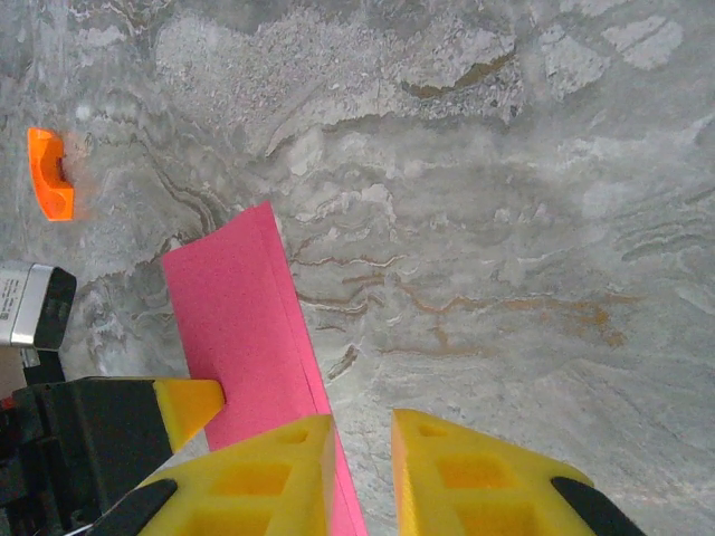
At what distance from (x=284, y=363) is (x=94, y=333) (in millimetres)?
285

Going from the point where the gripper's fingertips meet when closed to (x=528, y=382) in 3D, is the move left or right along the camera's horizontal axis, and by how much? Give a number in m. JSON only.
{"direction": "right", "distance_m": 0.052}

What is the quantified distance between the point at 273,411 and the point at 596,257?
166 millimetres

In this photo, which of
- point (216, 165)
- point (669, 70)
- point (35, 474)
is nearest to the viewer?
point (669, 70)

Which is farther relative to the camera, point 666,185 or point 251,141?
point 251,141

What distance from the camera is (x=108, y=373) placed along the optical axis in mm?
389

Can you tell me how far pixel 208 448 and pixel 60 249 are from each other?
294 mm

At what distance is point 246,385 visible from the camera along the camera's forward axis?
23.2 cm

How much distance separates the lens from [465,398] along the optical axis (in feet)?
0.496

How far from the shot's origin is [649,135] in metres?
0.107

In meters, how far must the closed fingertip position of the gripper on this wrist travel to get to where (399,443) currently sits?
0.017

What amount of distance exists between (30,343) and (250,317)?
10.7 cm

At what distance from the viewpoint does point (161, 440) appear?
0.653ft

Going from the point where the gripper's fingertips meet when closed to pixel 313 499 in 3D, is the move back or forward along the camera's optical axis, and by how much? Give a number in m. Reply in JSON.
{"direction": "back", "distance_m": 0.031}

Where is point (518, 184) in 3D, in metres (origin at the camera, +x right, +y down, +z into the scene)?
(0.048, -0.025, 0.130)

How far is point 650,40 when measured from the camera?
105 millimetres

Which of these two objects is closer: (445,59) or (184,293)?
(445,59)

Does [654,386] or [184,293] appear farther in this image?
[184,293]

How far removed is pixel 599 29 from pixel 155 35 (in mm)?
251

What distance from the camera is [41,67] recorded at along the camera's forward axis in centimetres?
41.0

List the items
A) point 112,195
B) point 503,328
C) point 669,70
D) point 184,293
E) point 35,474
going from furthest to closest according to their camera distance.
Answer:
point 112,195 > point 184,293 > point 35,474 > point 503,328 > point 669,70

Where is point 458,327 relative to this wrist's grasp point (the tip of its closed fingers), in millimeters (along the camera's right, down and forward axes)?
(33, -15, 57)

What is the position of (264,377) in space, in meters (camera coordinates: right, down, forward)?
(-0.048, 0.056, 0.222)

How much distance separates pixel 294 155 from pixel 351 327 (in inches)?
3.14

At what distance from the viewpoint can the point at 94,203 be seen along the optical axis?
0.363 metres

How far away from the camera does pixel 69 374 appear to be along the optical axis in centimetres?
47.4

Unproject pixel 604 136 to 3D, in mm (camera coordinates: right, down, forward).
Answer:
(65, -35, 114)
